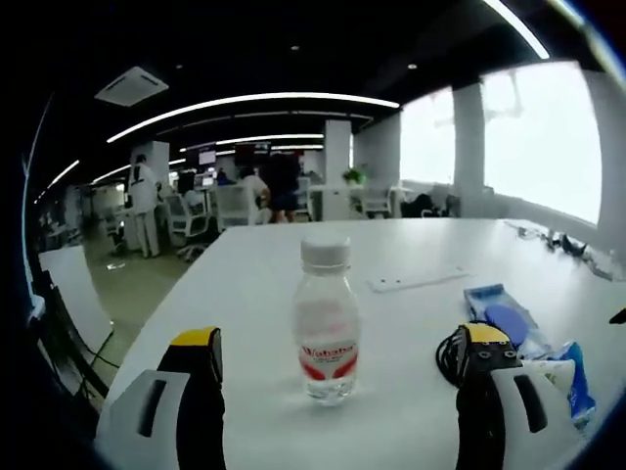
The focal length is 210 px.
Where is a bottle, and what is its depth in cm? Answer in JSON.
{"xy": [327, 320], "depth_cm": 12.9}
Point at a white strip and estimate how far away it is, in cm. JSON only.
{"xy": [294, 95], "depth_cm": 316.1}
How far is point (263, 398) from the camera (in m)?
0.17
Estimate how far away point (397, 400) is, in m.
0.17
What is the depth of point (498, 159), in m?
1.87
